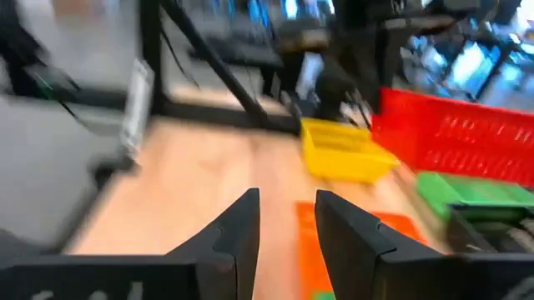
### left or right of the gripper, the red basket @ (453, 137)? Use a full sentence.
To center on the red basket @ (453, 137), the arm must translate right.

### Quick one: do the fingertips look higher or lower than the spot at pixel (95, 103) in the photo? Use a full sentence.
The fingertips are lower in the photo.

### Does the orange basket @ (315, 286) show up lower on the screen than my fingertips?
Yes.

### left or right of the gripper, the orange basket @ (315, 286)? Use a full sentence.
To center on the orange basket @ (315, 286), the arm must translate right.

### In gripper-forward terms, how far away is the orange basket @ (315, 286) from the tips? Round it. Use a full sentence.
Looking down the gripper's axis, the fingertips are behind the orange basket @ (315, 286) by 0.13 m.

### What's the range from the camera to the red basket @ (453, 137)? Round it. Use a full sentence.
The camera is separated from the red basket @ (453, 137) by 0.19 m.

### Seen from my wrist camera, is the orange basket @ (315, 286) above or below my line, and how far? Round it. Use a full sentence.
In the gripper's frame, the orange basket @ (315, 286) sits relative to its pointing line, up or down, at 0.19 m down.

